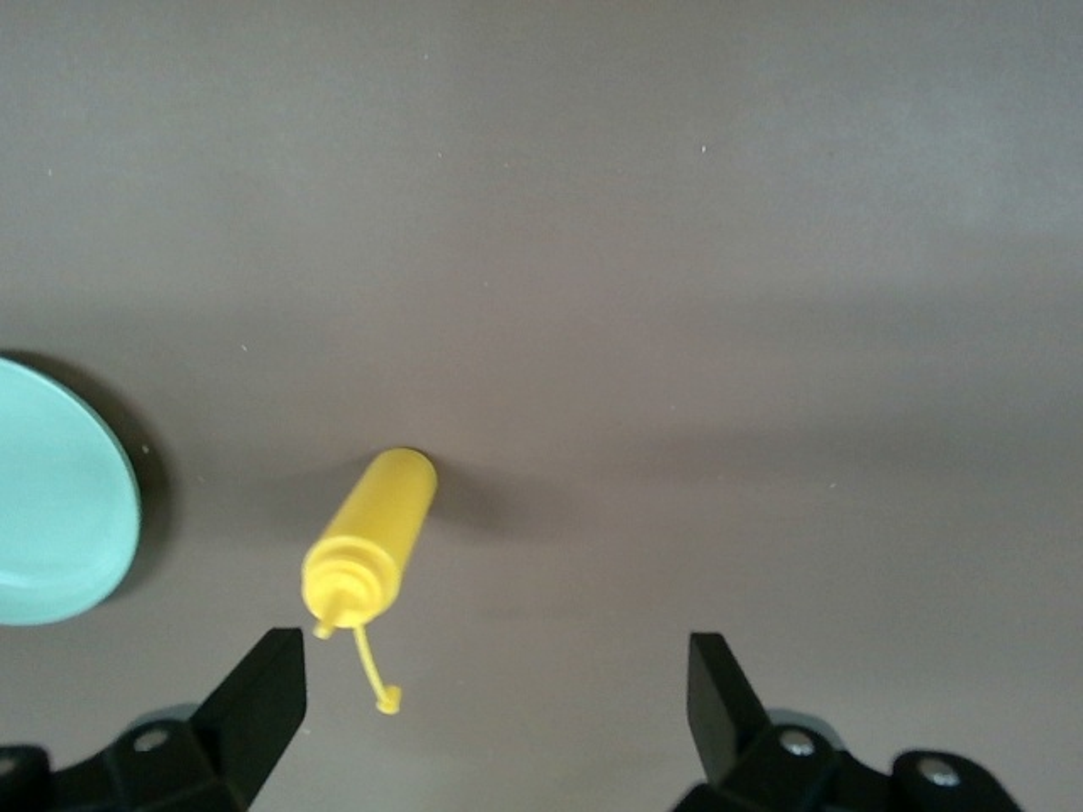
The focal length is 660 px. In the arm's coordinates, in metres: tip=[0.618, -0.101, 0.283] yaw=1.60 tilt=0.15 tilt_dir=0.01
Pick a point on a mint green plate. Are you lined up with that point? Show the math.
Mint green plate: pixel (70, 491)
Going straight down, the gripper lands at: (525, 385)
Offset right in the image ≈ -0.319 m
Offset up in the image ≈ -0.072 m
Image right, in the arm's axes = (cos(yaw), sin(yaw)) = (cos(1.60), sin(1.60)) = (-0.029, 1.000)
Image up, in the arm's axes = (-sin(yaw), cos(yaw)) = (-1.000, -0.029)
Move = offset right * image right + offset up * image up = -0.319 * (-0.029, 1.000) + (-0.072) * (-1.000, -0.029) = (0.081, -0.317) m
Target = tip + move = (0.618, -0.101) + (0.081, -0.317) = (0.699, -0.418) m
Length of the move = sqrt(0.081^2 + (-0.317)^2) = 0.327 m
Lined up (within 0.02 m)? 0.327 >= 0.02, so no
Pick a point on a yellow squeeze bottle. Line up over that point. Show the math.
Yellow squeeze bottle: pixel (351, 570)
Going straight down, the gripper lands at: (525, 385)
Offset right in the image ≈ -0.082 m
Offset up in the image ≈ -0.056 m
Image right, in the arm's axes = (cos(yaw), sin(yaw)) = (cos(1.60), sin(1.60)) = (-0.029, 1.000)
Image up, in the arm's axes = (-sin(yaw), cos(yaw)) = (-1.000, -0.029)
Move = offset right * image right + offset up * image up = -0.082 * (-0.029, 1.000) + (-0.056) * (-1.000, -0.029) = (0.058, -0.080) m
Target = tip + move = (0.618, -0.101) + (0.058, -0.080) = (0.676, -0.181) m
Length of the move = sqrt(0.058^2 + (-0.080)^2) = 0.099 m
Already lined up (within 0.02 m)? 0.099 >= 0.02, so no
